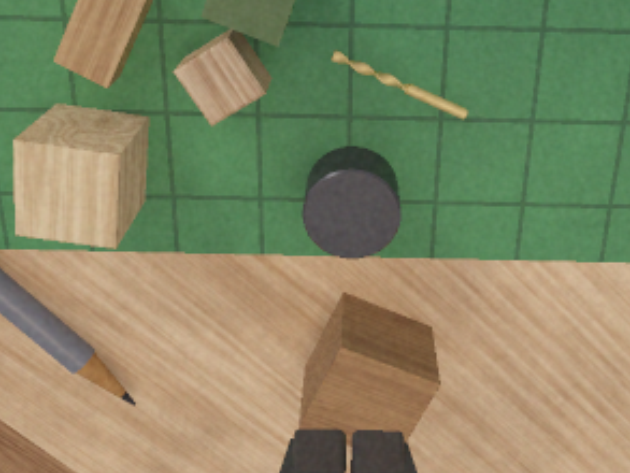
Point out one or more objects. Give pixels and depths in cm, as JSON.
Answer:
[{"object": "block", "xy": [80, 175], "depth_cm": 36.2}, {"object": "cylinder", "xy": [351, 203], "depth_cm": 38.6}]

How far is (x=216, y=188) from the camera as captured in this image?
1.392ft

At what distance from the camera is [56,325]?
0.454 m

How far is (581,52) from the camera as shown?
1.252ft

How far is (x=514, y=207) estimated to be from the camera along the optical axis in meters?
0.420
